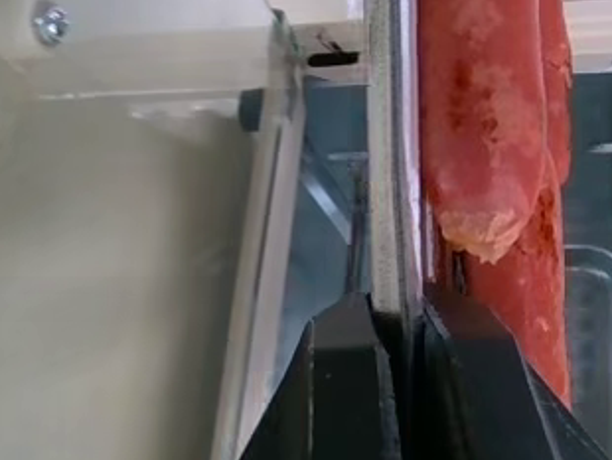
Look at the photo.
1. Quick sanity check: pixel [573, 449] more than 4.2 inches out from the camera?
No.
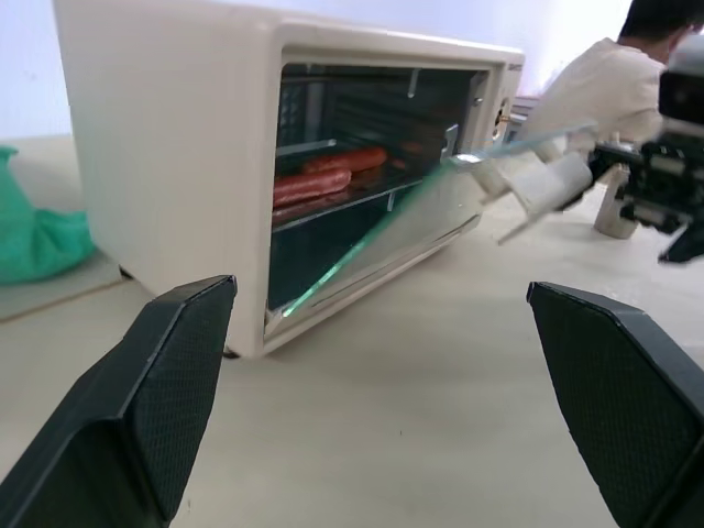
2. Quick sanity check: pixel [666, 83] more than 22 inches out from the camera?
No.
